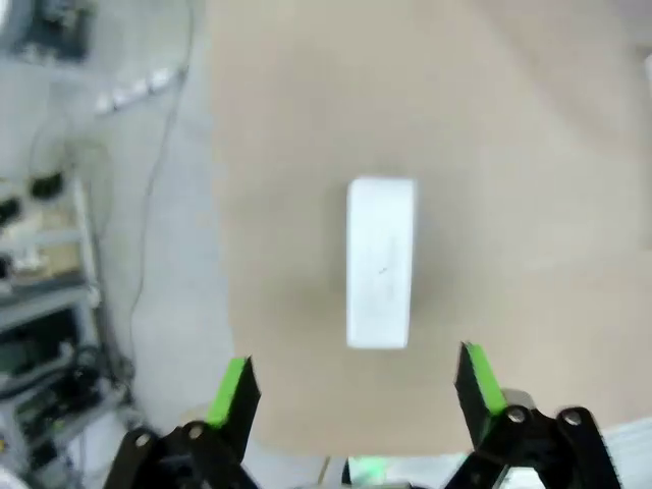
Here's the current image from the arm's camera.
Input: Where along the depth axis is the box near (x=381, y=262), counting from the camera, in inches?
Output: 10.8 inches
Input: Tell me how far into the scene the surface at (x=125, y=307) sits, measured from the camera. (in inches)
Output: 60.0 inches
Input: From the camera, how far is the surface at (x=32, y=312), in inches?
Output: 45.8 inches
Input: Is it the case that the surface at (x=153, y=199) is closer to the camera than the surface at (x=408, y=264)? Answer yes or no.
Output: No
